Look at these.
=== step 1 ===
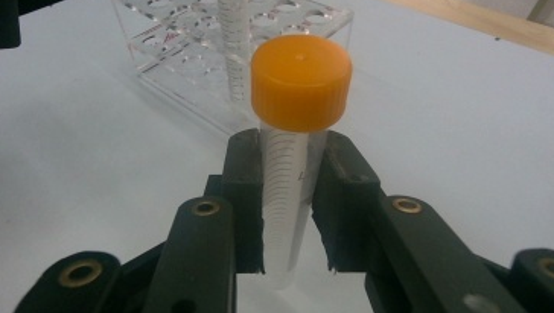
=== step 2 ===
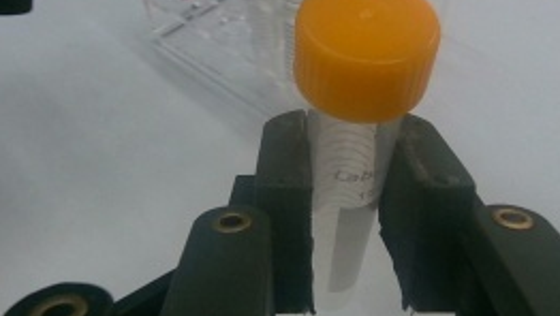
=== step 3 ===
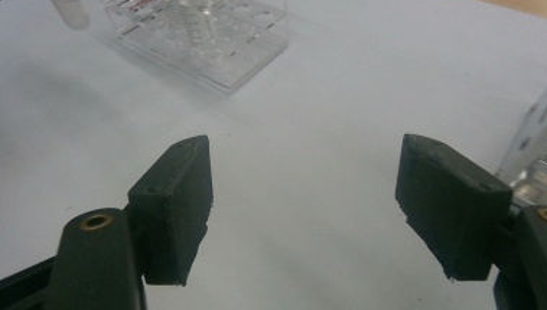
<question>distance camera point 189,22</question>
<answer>23.7 centimeters</answer>
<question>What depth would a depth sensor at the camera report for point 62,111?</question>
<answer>25.6 centimeters</answer>
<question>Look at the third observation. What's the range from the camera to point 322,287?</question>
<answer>16.0 centimeters</answer>
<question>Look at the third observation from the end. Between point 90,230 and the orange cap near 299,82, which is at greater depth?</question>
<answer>Point 90,230</answer>
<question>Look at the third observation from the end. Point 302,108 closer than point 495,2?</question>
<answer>Yes</answer>
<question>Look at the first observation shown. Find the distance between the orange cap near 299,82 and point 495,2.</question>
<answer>228.5 centimeters</answer>
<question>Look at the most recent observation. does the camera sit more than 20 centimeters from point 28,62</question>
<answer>Yes</answer>
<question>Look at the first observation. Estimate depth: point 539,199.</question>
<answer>20.6 centimeters</answer>
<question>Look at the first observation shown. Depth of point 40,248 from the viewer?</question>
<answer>17.9 centimeters</answer>
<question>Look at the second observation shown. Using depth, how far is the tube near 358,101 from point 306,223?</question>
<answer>2.5 centimeters</answer>
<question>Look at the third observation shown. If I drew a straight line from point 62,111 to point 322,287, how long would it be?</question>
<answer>24.1 centimeters</answer>
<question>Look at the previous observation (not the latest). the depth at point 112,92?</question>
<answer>27.1 centimeters</answer>
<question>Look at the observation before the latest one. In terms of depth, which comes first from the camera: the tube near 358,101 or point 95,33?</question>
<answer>The tube near 358,101</answer>
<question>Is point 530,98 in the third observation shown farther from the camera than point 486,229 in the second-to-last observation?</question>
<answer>Yes</answer>
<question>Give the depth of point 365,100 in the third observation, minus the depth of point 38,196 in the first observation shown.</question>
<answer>4.0 centimeters</answer>
